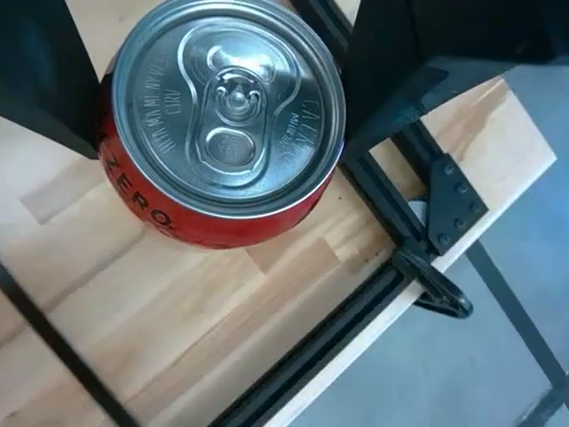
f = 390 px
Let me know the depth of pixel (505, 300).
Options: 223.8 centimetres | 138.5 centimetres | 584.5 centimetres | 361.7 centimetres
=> 138.5 centimetres
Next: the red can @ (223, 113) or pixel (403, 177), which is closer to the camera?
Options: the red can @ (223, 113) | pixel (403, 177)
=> the red can @ (223, 113)
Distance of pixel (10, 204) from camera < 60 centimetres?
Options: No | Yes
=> Yes
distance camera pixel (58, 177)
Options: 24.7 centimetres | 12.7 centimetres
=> 24.7 centimetres
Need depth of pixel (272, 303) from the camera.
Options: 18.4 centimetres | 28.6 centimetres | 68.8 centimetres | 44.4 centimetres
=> 28.6 centimetres
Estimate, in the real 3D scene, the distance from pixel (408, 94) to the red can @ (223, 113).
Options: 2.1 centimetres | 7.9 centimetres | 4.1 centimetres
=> 4.1 centimetres
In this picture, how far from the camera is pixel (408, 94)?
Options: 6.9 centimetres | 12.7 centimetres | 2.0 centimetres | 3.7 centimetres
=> 6.9 centimetres
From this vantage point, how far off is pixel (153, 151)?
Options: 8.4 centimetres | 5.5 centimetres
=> 8.4 centimetres
